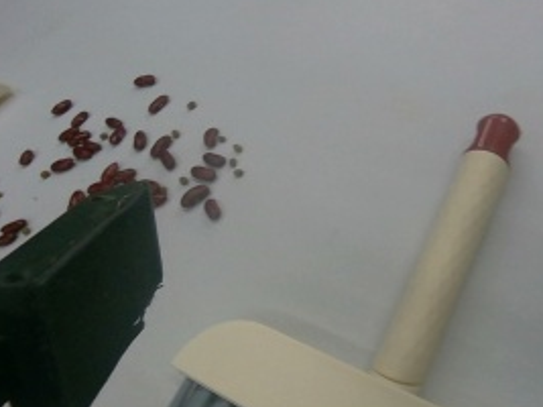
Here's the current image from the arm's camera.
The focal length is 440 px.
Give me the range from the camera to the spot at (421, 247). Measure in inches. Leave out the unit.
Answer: 8.0
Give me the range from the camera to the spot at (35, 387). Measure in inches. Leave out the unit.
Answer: 2.7
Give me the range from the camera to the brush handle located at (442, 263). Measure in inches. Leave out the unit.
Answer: 7.5
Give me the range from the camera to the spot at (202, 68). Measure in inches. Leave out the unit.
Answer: 13.4
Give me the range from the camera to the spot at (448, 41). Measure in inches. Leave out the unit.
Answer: 11.3
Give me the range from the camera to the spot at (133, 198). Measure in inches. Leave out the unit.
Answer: 3.5
